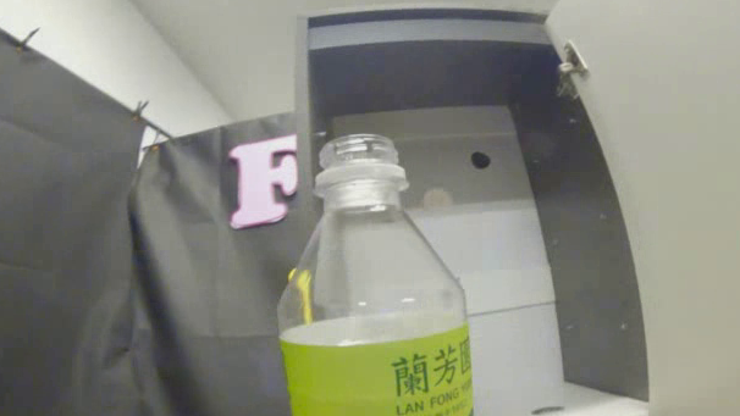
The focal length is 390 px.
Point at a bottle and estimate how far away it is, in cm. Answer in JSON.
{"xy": [370, 310], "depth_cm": 9.9}
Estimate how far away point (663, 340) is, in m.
0.327
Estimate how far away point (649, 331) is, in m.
0.355
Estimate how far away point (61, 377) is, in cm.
59.9
